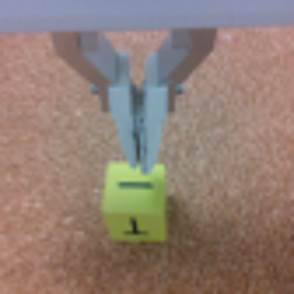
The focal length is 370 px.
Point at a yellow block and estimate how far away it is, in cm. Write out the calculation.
Location: (134, 204)
Edges: (134, 169), (134, 239)
Size in pixels = 239 − 169 = 70 px
True size ≈ 4.2 cm
Depth = focal length × true size ÷ size in pixels = 370 × 4.2 ÷ 70 = 22.2 cm
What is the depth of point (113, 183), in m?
0.213
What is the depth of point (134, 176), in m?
0.215
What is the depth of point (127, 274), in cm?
21.5
